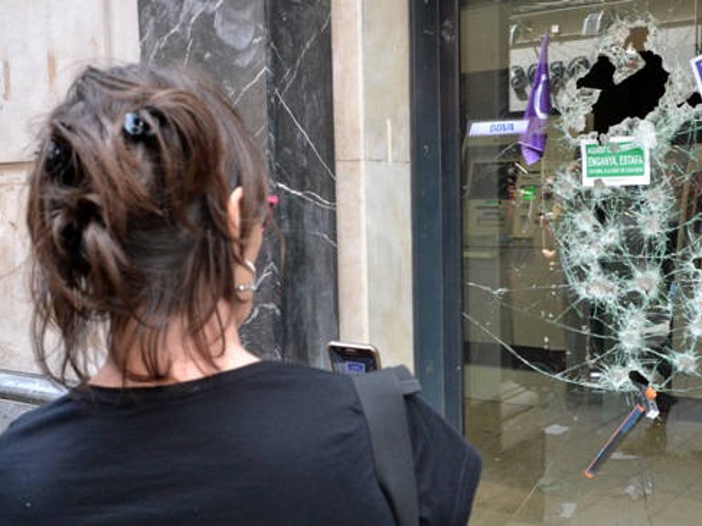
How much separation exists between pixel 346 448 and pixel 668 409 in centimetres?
242

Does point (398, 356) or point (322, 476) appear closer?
point (322, 476)

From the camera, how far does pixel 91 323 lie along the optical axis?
1.13 m

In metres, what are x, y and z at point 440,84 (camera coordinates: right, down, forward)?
(0.40, -0.80, 3.43)

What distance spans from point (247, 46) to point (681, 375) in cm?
217

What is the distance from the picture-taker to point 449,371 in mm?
3525

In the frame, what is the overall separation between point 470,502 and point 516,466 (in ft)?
8.16

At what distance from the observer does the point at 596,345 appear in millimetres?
3210

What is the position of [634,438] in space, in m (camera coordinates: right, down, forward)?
(1.18, 0.74, 3.13)

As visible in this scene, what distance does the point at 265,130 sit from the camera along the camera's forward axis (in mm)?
3054

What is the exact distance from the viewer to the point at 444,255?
349cm

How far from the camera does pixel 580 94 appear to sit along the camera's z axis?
315 centimetres

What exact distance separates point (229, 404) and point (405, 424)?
9.7 inches

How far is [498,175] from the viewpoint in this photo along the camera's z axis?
3.37m

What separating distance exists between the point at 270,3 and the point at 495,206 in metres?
1.26

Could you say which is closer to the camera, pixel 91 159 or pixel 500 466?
pixel 91 159

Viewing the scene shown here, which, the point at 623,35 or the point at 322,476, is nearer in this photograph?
the point at 322,476

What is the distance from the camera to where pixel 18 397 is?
3.87m

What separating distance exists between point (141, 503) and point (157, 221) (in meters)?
0.37

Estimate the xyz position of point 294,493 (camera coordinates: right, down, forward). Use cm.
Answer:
(-7, 30, 103)

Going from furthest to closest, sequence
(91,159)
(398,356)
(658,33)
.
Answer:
(398,356)
(658,33)
(91,159)

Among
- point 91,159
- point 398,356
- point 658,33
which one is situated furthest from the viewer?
point 398,356

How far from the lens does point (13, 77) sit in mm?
3851
